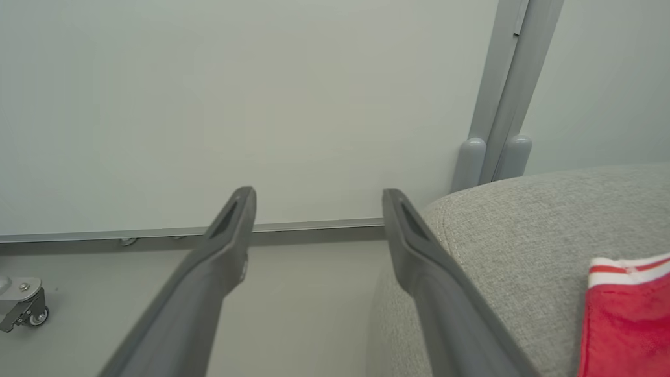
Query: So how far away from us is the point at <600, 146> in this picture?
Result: 53.8 cm
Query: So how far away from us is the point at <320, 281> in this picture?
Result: 58.3 cm
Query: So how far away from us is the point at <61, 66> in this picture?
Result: 38.8 cm
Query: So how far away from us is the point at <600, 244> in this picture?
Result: 18.3 cm
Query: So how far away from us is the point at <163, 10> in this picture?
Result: 36.2 cm
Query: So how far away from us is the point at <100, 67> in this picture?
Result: 39.5 cm
